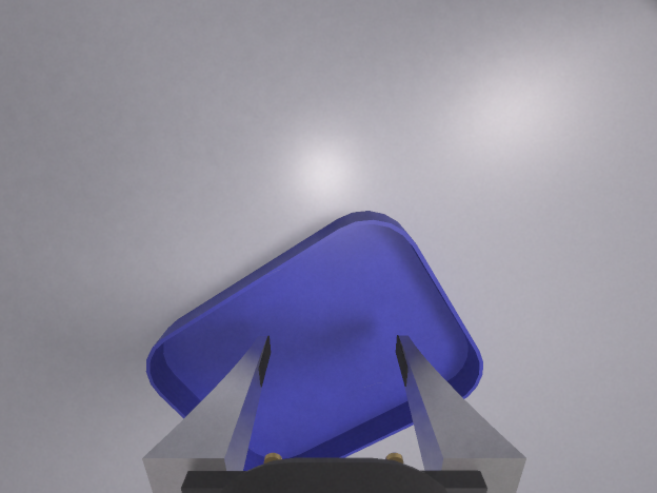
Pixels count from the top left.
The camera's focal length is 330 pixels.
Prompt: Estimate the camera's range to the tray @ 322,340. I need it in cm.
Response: about 19.3 cm

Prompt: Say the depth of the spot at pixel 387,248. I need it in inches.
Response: about 6.8 in

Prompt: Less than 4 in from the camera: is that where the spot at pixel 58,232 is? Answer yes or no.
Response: no

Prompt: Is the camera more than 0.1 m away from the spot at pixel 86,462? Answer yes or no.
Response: yes

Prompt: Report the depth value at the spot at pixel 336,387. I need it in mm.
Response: about 205 mm

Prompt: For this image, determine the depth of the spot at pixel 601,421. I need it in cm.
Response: about 22.0 cm

